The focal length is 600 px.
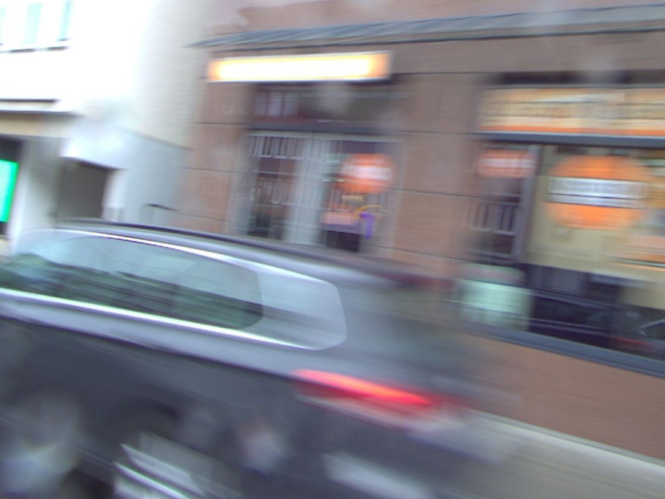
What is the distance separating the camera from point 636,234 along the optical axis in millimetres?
5456

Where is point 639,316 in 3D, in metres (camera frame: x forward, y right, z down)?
(5.59, 3.00, 0.63)

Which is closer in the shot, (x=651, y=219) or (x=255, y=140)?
(x=651, y=219)

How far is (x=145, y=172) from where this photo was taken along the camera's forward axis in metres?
12.1

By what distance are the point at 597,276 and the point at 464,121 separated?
212cm

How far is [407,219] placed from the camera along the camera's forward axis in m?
6.75

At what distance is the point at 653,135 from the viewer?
5.44 meters

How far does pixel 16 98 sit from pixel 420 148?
30.2 feet

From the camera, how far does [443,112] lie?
21.7ft

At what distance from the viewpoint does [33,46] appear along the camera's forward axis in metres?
14.4

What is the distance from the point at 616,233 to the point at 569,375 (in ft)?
6.48

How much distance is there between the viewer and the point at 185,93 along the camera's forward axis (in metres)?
12.6

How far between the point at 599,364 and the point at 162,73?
32.2ft

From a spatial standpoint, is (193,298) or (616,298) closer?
(193,298)

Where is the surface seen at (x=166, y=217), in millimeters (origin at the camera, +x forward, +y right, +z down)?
(12613, -3352, -626)

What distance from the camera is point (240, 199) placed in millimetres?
8585

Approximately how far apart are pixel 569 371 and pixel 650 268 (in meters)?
1.22

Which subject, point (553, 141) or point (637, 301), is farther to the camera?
point (553, 141)

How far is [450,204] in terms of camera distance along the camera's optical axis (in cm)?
645

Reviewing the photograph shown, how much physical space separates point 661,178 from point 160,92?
31.4 ft

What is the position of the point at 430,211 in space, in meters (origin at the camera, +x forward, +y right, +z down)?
(6.57, 1.10, -0.40)

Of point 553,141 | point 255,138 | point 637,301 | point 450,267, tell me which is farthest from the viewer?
point 255,138

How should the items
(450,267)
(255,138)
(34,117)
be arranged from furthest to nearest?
(34,117) > (255,138) > (450,267)
